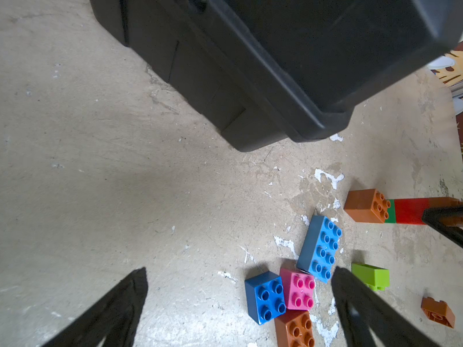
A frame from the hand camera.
> Left or right: which way does the orange brick at (366, 205) travel to reach the blue brick at (264, 286) in this shot?
left
> Imagine sliding the pink brick at (299, 283) to where the orange brick at (366, 205) is: how far left/right, up/down and forward/back does it go, by the camera's axes? Answer in inches. Count right and up and forward as positive.
(+4.1, +2.6, +2.2)
> Suppose the gripper extends 4 in forward. Do the fingertips end up short of the point level with the blue brick at (264, 286)? Yes or no?
No.
> On the screen, to get to the blue brick at (264, 286), which vertical direction does the orange brick at (366, 205) need to take?
down
